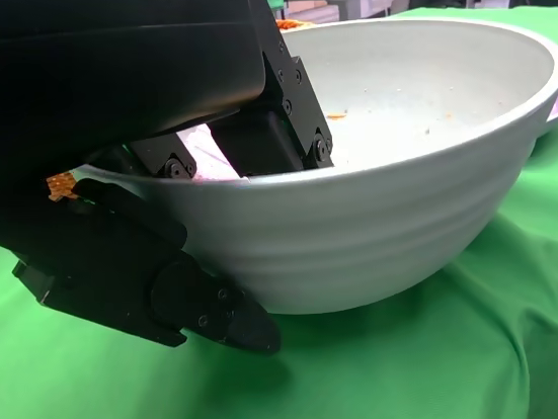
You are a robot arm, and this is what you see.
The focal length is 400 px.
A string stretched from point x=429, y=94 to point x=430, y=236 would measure 15.5 cm.
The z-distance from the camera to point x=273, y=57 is 12.9 cm.
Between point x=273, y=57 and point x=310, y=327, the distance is 11.0 cm.
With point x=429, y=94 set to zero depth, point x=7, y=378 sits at -7.5 cm.
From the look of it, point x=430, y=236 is 12.0 cm from the camera.
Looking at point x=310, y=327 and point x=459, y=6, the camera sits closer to point x=310, y=327.
